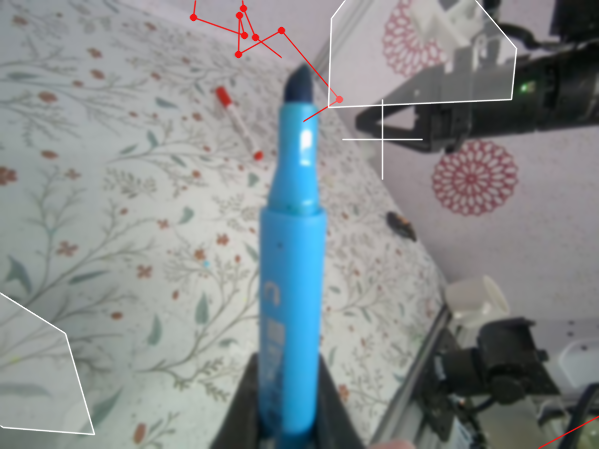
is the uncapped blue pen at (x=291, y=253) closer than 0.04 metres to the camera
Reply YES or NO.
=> NO
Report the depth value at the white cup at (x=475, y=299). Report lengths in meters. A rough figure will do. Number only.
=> 0.54
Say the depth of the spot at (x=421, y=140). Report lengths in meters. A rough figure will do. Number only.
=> 0.24
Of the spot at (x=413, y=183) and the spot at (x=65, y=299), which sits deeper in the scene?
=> spot at (x=413, y=183)
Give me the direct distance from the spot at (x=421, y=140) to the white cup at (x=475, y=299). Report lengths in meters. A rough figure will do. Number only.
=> 0.44
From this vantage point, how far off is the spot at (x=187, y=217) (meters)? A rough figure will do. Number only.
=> 0.29
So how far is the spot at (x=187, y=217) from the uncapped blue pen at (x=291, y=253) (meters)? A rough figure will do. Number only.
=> 0.27
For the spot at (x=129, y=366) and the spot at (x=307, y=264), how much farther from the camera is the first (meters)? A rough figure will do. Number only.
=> 0.14
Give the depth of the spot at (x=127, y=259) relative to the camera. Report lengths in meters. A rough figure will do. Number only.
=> 0.23
